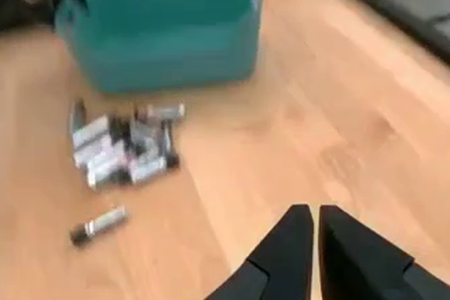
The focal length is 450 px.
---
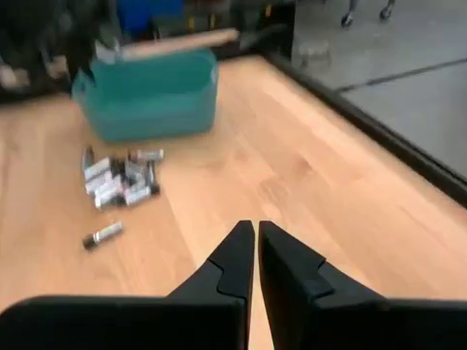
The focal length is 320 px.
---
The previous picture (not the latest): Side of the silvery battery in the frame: left.
